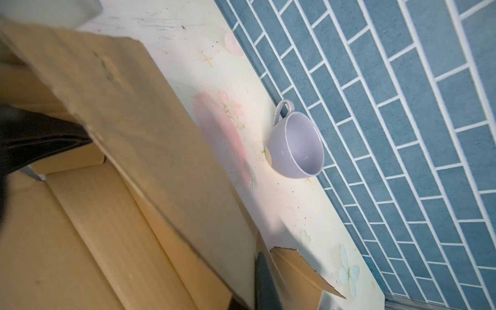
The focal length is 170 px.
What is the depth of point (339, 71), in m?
0.354
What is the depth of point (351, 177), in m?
0.451
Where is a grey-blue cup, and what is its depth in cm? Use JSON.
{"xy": [283, 153], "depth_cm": 29.6}
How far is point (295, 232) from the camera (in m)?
0.362
